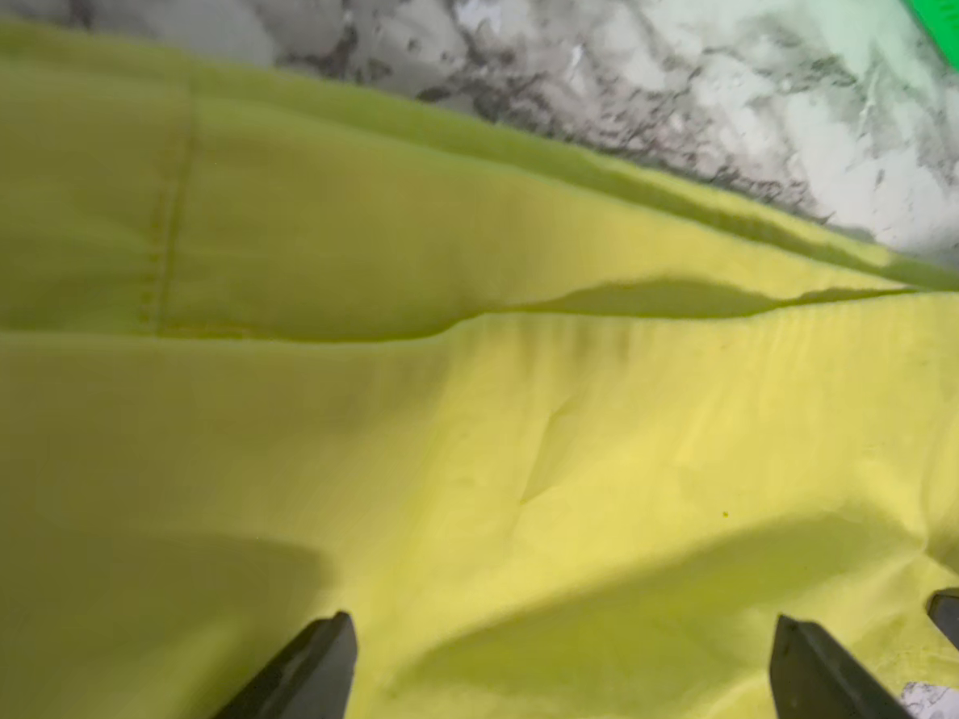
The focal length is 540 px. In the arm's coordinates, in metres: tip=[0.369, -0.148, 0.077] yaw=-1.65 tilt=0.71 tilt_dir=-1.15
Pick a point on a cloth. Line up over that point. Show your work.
Cloth: pixel (448, 428)
Spot straight below the gripper: (445, 533)
Offset right in the image ≈ 0.000 m
Offset up in the image ≈ 0.026 m
Image right, in the arm's axes = (cos(yaw), sin(yaw)) = (cos(-1.65), sin(-1.65)) = (-0.079, -0.997)
Image up, in the arm's axes = (-sin(yaw), cos(yaw)) = (0.997, -0.079)
Move = offset right · image right + offset up · image up = 0.000 · (-0.079, -0.997) + 0.026 · (0.997, -0.079) = (0.026, -0.002) m
Goal = tip + move = (0.369, -0.148) + (0.026, -0.002) = (0.395, -0.150) m
Distance to move = √(0.026² + (-0.002)²) = 0.026 m
Lined up before moving (within 0.02 m)? 0.026 ≥ 0.02, so no
